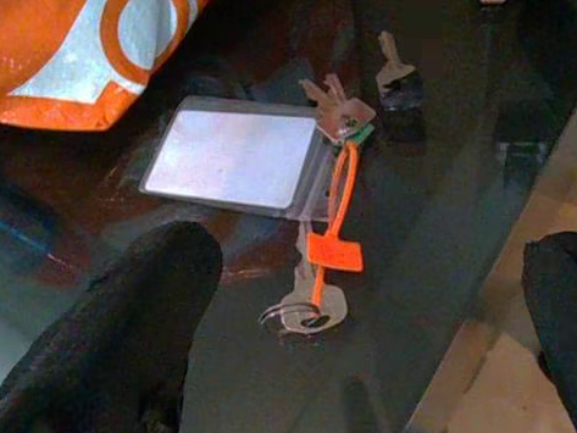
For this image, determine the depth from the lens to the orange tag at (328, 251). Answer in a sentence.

The orange tag at (328, 251) sits 210 millimeters from the camera.

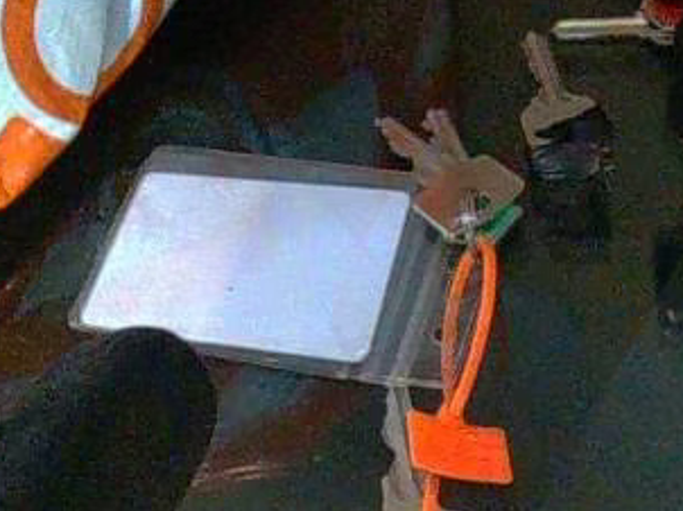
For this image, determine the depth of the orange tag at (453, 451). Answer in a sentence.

The orange tag at (453, 451) sits 204 millimeters from the camera.

